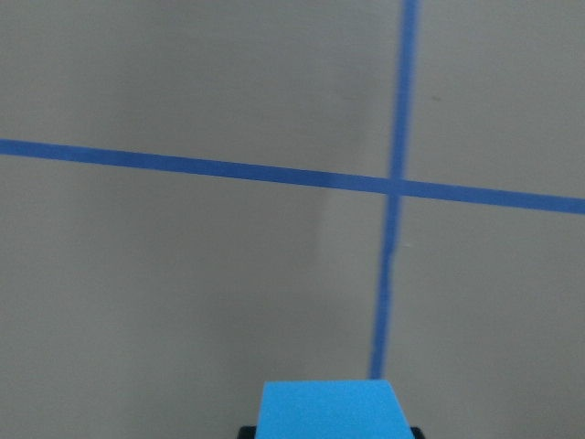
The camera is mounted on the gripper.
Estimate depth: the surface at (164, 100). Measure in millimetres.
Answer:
277 mm
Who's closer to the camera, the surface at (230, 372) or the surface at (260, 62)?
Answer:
the surface at (260, 62)
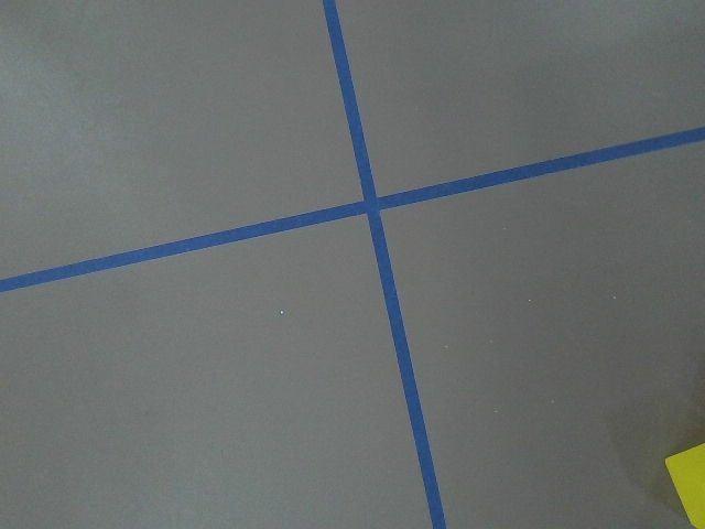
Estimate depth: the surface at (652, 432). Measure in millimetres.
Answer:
376 mm
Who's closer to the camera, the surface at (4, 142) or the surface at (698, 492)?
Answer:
the surface at (698, 492)
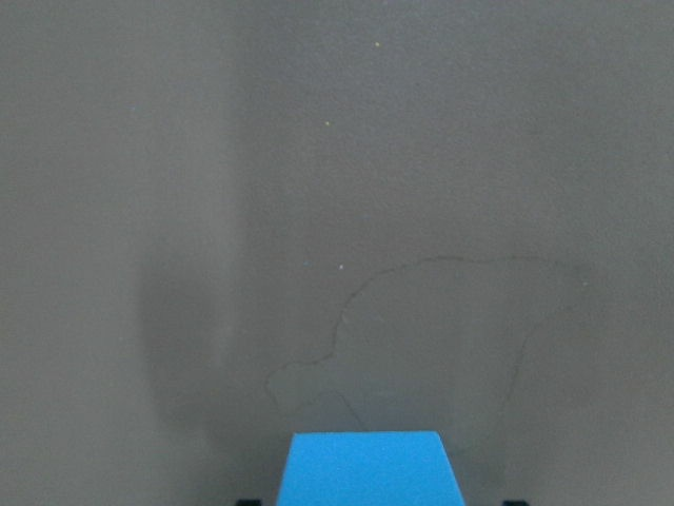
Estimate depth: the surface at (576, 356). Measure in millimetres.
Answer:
170 mm
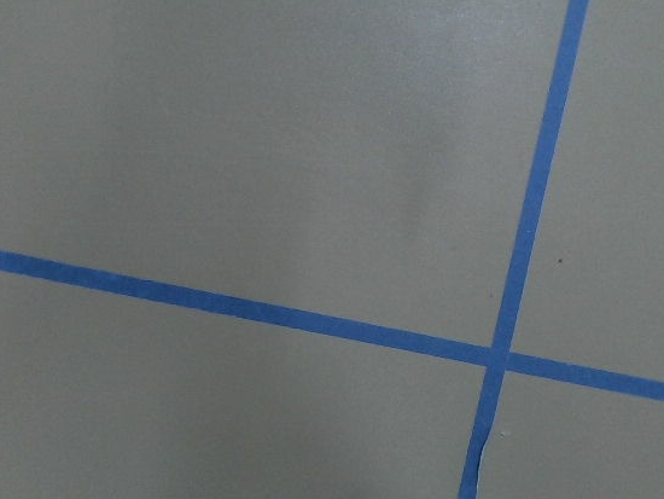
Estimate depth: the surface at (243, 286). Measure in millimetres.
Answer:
293 mm
